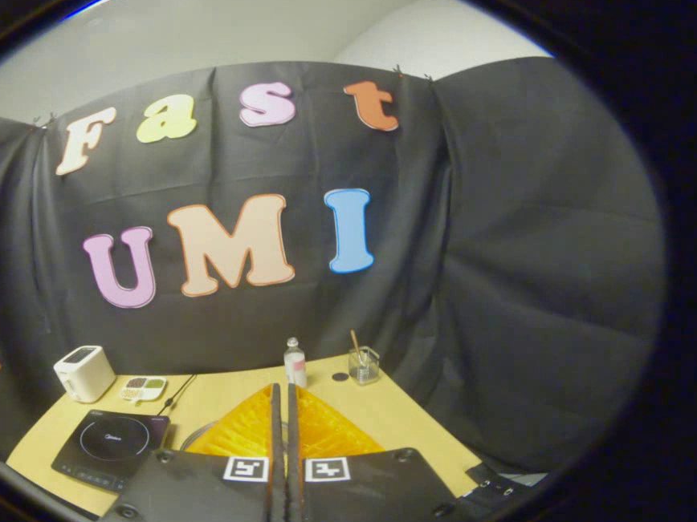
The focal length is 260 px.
the spot at pixel (x=169, y=187) vs the spot at pixel (x=412, y=178) closest ... the spot at pixel (x=169, y=187)
the spot at pixel (x=365, y=119) camera range ... 93.7 centimetres
the spot at pixel (x=336, y=103) depth from viewpoint ... 88.9 centimetres
the spot at pixel (x=213, y=171) vs the spot at pixel (x=306, y=152) closest ... the spot at pixel (x=213, y=171)
depth at the spot at pixel (x=315, y=184) ... 87.2 centimetres
